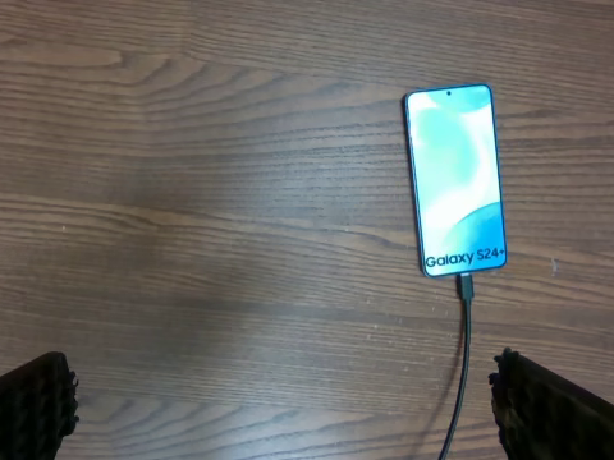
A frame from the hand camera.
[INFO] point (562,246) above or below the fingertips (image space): above
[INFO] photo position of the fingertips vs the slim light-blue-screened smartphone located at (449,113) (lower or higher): lower
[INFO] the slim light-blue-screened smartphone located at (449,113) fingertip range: 0.317m
